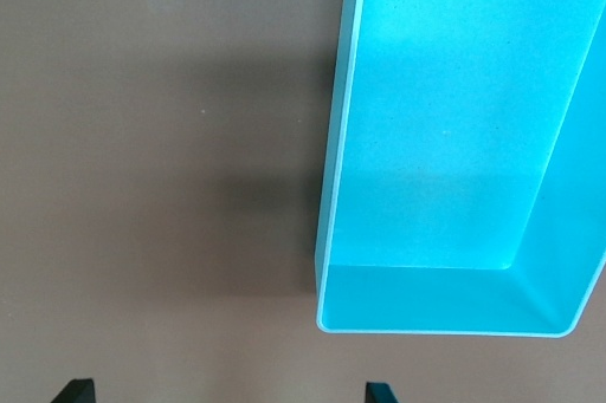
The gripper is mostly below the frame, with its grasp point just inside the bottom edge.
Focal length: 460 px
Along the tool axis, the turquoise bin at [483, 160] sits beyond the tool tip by 11.4 inches.
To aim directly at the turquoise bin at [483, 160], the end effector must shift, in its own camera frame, up.
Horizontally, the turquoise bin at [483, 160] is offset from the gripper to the right.
